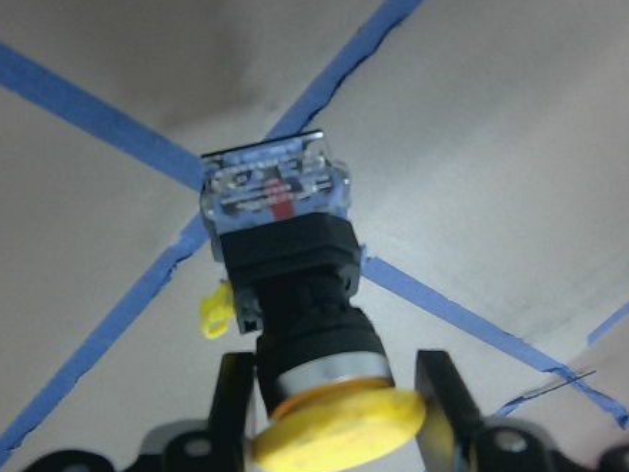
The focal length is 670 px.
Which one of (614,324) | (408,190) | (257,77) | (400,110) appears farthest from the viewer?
(614,324)

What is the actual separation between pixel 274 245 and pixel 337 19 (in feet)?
0.224

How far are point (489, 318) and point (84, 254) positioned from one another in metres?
0.190

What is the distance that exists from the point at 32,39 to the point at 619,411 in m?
0.426

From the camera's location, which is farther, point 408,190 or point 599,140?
point 599,140

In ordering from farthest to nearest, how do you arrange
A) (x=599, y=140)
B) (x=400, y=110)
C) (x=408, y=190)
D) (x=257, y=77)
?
(x=599, y=140) > (x=408, y=190) > (x=400, y=110) > (x=257, y=77)

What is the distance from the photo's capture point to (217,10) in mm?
167

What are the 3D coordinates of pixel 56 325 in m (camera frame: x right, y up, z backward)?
(-0.084, -0.029, -0.215)

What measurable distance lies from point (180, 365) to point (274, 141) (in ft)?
0.383

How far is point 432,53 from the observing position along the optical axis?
0.659 feet

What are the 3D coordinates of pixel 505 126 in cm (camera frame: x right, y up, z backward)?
(6.6, 3.8, -23.3)

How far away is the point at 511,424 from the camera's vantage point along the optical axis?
0.385ft

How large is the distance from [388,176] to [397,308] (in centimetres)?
7.3

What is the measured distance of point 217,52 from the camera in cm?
17.4

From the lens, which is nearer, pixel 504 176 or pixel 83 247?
pixel 83 247

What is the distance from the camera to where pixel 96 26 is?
0.158 metres

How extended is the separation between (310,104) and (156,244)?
0.065m

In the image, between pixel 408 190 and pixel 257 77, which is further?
pixel 408 190

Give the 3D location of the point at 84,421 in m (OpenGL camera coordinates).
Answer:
(-0.087, -0.070, -0.251)

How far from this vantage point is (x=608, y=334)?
0.366 meters

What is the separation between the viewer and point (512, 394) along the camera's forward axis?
1.219 feet

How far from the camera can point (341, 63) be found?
0.191 meters

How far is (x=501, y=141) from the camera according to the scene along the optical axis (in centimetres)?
23.7
